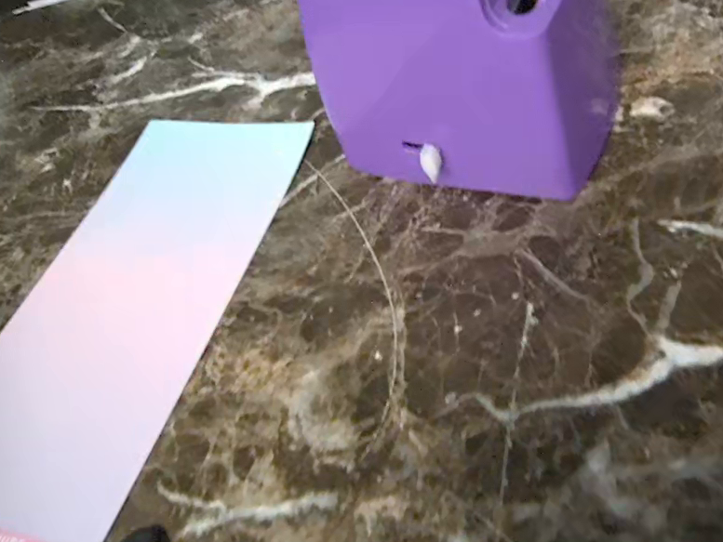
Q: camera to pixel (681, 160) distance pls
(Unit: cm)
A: About 21.1 cm.
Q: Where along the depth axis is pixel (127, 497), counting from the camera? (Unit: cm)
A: It's about 22.4 cm away.
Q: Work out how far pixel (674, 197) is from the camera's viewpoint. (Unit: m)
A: The depth is 0.204 m.
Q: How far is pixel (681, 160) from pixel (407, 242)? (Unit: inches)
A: Approximately 4.2 in.
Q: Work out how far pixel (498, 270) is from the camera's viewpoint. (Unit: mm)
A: About 215 mm from the camera.
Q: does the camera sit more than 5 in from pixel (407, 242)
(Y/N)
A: Y
